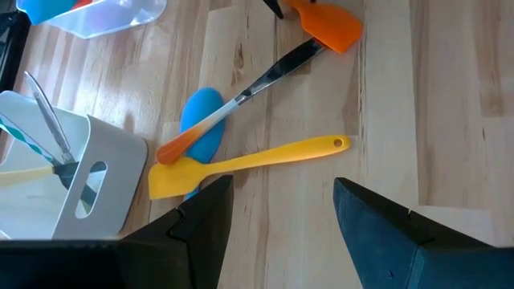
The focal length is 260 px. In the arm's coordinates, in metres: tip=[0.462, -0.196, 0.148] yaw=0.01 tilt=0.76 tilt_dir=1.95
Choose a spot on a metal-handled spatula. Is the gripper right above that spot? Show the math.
Metal-handled spatula: at (265, 80)
Where the gripper would land: (319, 216)
Gap right in the image ~ -0.040 m
Gap up in the image ~ 0.130 m
Image right, in the arm's axes = (cos(yaw), sin(yaw)) = (cos(0.01), sin(0.01)) = (1.000, 0.010)
Image up, in the arm's axes = (-sin(yaw), cos(yaw)) = (-0.010, 1.000)
Move = gap right * image right + gap up * image up = -0.040 * (1.000, 0.010) + 0.130 * (-0.010, 1.000) = (-0.041, 0.130) m
Target = tip + move = (0.462, -0.196) + (-0.041, 0.130) = (0.421, -0.066) m
Length of the move = sqrt((-0.041)**2 + 0.130**2) = 0.136 m
Lined up (within 0.02 m)? 0.136 >= 0.02, so no
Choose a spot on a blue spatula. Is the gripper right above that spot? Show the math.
Blue spatula: at (200, 103)
Where the gripper would land: (319, 216)
Gap right in the image ~ -0.117 m
Gap up in the image ~ 0.123 m
Image right, in the arm's axes = (cos(yaw), sin(yaw)) = (cos(0.01), sin(0.01)) = (1.000, 0.010)
Image up, in the arm's axes = (-sin(yaw), cos(yaw)) = (-0.010, 1.000)
Move = gap right * image right + gap up * image up = -0.117 * (1.000, 0.010) + 0.123 * (-0.010, 1.000) = (-0.118, 0.122) m
Target = tip + move = (0.462, -0.196) + (-0.118, 0.122) = (0.344, -0.074) m
Length of the move = sqrt((-0.118)**2 + 0.122**2) = 0.170 m
Lined up (within 0.02 m)? 0.170 >= 0.02, so no
